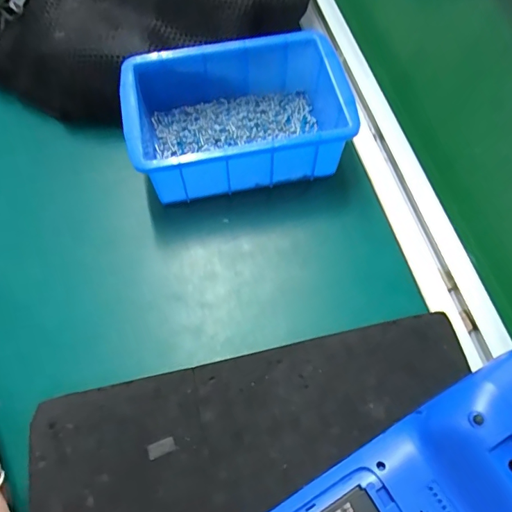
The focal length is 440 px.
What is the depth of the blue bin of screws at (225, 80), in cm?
32.1
